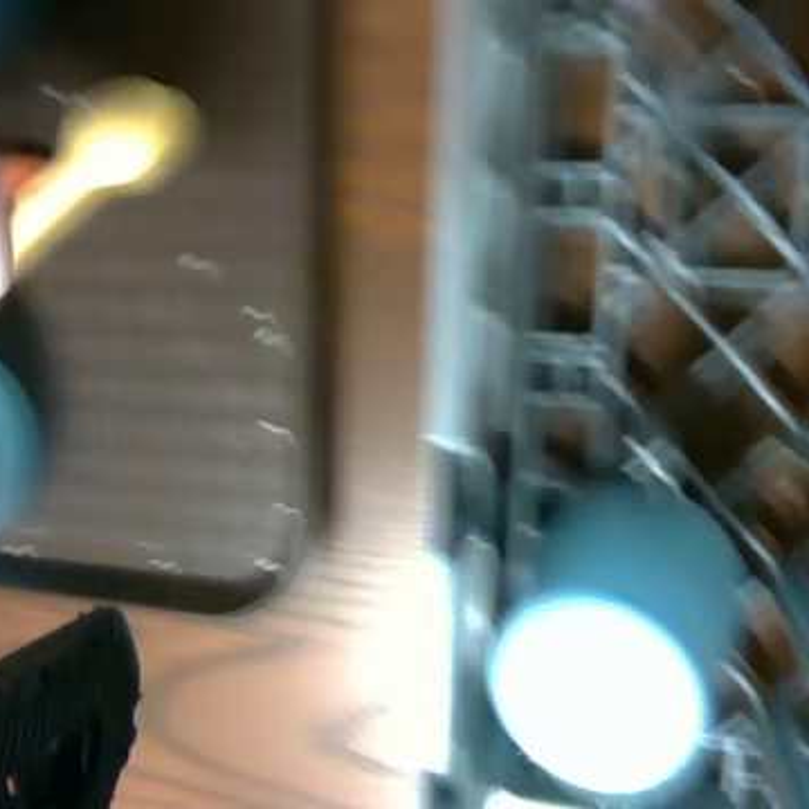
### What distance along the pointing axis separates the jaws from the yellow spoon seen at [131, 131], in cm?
25.0 cm

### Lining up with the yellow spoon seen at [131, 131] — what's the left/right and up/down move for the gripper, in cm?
left by 14.8 cm, up by 4.8 cm

